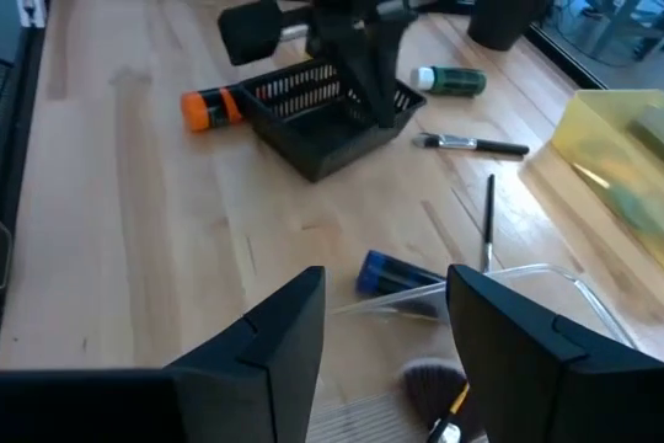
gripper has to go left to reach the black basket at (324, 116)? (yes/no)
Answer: yes
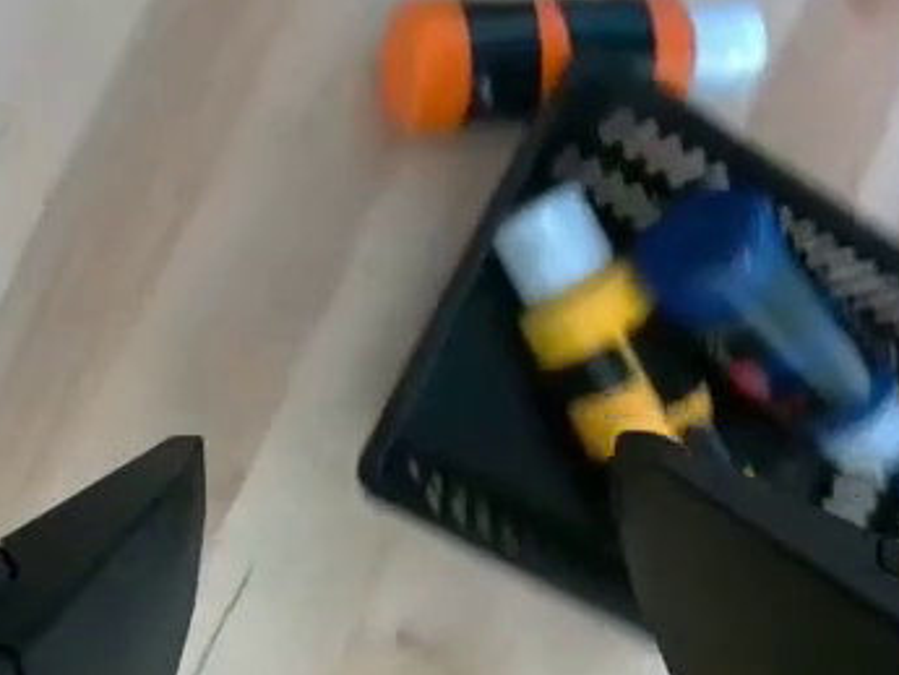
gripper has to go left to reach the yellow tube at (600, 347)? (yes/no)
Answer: no
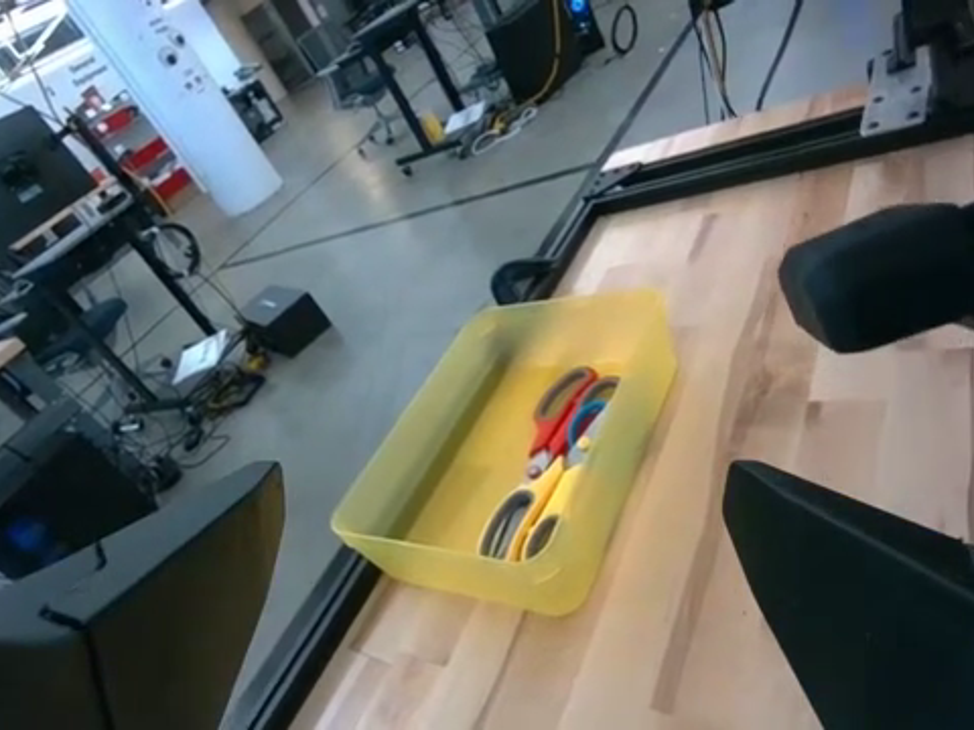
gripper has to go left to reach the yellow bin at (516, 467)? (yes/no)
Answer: no
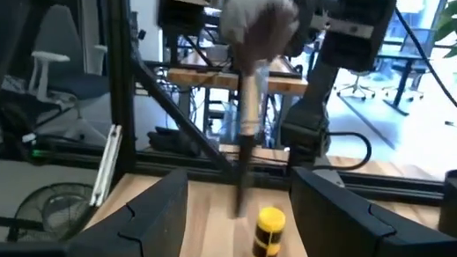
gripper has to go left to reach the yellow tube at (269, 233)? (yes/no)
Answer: no
